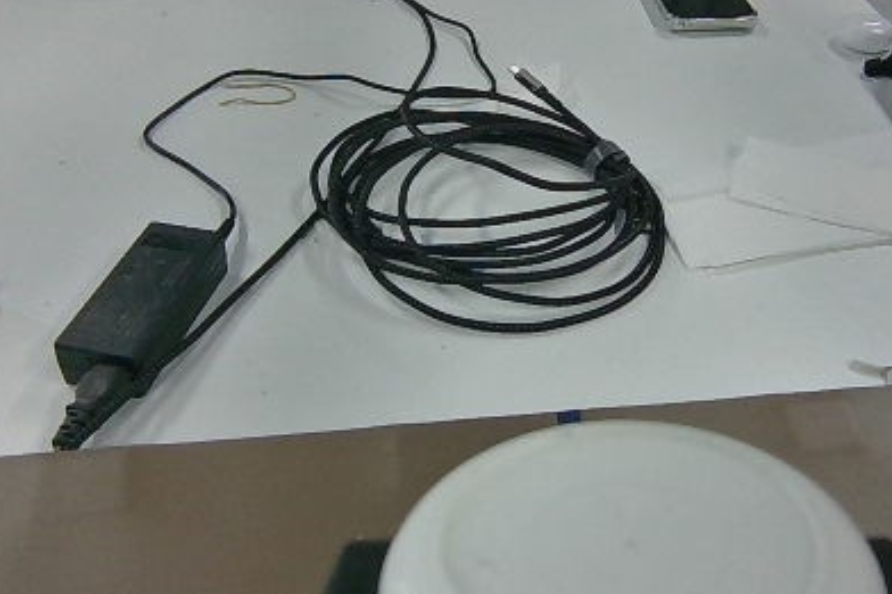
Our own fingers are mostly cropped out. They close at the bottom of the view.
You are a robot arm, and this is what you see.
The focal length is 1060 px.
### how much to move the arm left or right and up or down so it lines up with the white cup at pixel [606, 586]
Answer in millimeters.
left by 4mm, up by 19mm

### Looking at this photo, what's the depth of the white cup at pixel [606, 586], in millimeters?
around 121mm

